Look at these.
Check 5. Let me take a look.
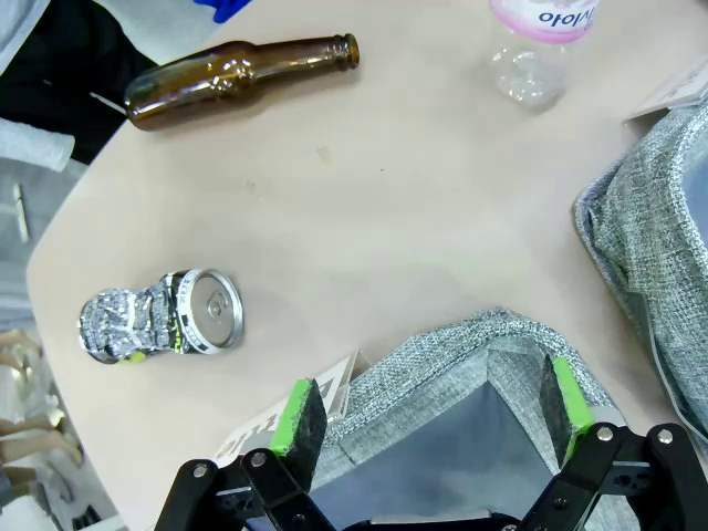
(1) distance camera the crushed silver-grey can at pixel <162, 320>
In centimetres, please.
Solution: Looking through the camera, the crushed silver-grey can at pixel <162, 320> is about 23.8 centimetres away.
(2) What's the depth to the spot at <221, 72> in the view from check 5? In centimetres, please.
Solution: Looking through the camera, the spot at <221, 72> in the view from check 5 is about 25.2 centimetres away.
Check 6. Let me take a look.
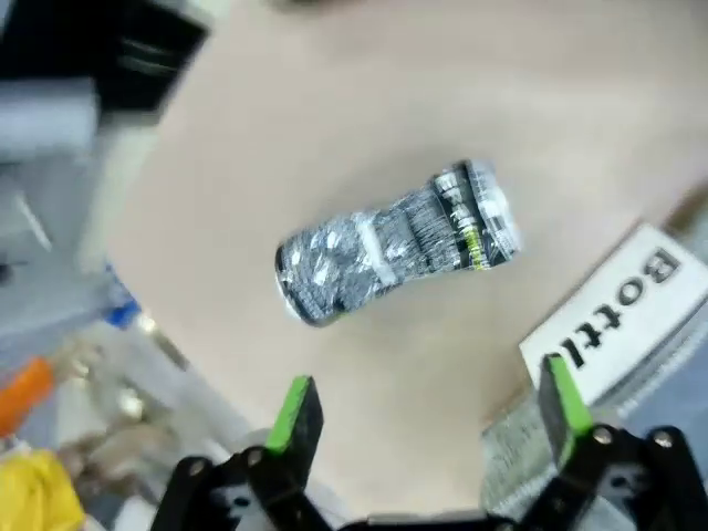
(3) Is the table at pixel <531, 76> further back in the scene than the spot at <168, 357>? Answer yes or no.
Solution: No.
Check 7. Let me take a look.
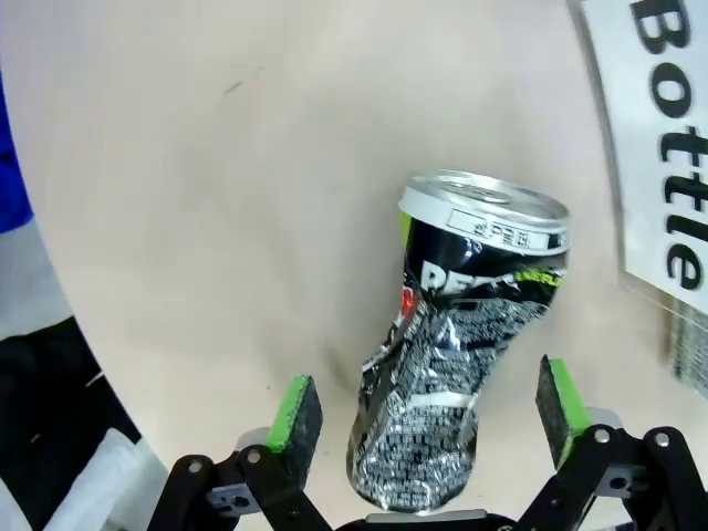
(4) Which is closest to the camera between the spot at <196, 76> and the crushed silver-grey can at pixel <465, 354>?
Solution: Comparing how far the spot at <196, 76> and the crushed silver-grey can at pixel <465, 354> are from the camera, the nearer is the crushed silver-grey can at pixel <465, 354>.
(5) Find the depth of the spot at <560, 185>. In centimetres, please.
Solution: The camera sees the spot at <560, 185> at a depth of 14.1 centimetres.
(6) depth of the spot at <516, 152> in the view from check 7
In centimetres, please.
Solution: The z-distance from the camera to the spot at <516, 152> in the view from check 7 is 14.0 centimetres.
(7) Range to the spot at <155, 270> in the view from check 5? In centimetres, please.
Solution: The photo places the spot at <155, 270> in the view from check 5 at a depth of 30.3 centimetres.
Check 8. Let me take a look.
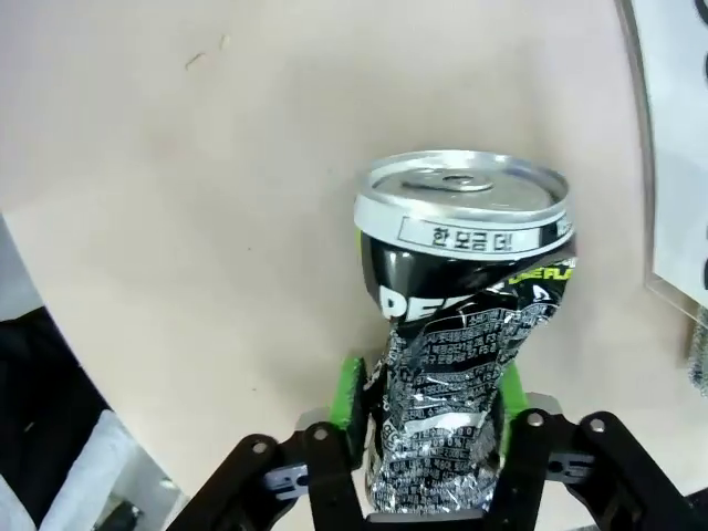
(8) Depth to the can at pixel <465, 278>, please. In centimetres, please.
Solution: Measured from the camera, the can at pixel <465, 278> is 8.6 centimetres away.
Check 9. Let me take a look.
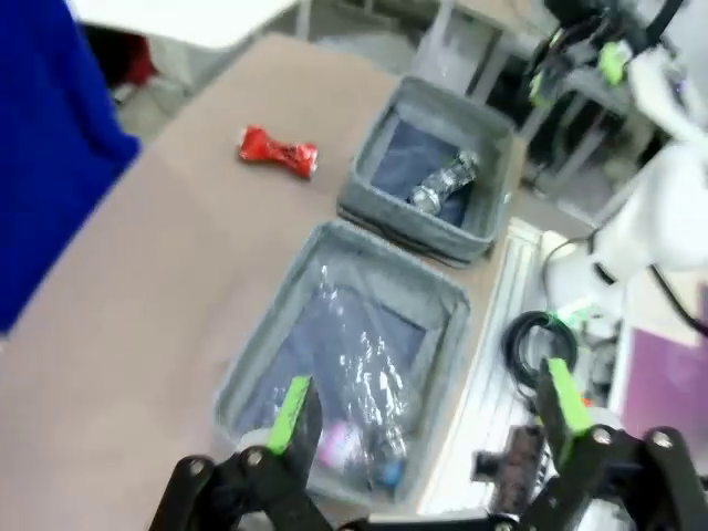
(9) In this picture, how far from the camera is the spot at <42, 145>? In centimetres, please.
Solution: From the viewpoint of this photo, the spot at <42, 145> is 38.0 centimetres away.
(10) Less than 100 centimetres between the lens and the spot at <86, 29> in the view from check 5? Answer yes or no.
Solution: Yes.
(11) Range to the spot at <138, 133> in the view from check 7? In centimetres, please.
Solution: In camera coordinates, the spot at <138, 133> in the view from check 7 has a depth of 16.5 centimetres.
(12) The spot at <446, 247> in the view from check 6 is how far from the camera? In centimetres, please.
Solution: The spot at <446, 247> in the view from check 6 has a depth from the camera of 18.9 centimetres.
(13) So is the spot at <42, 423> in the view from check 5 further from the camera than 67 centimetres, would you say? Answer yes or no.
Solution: Yes.
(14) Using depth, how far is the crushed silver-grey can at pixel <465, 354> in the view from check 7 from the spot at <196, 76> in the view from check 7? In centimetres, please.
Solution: The Euclidean distance from the crushed silver-grey can at pixel <465, 354> in the view from check 7 to the spot at <196, 76> in the view from check 7 measures 15.4 centimetres.
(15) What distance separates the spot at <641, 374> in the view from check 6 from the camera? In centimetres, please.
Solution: The spot at <641, 374> in the view from check 6 appears at a camera distance of 14.2 centimetres.
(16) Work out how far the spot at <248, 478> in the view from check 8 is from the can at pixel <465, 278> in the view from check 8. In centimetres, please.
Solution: The direct distance between the spot at <248, 478> in the view from check 8 and the can at pixel <465, 278> in the view from check 8 works out to 7.2 centimetres.
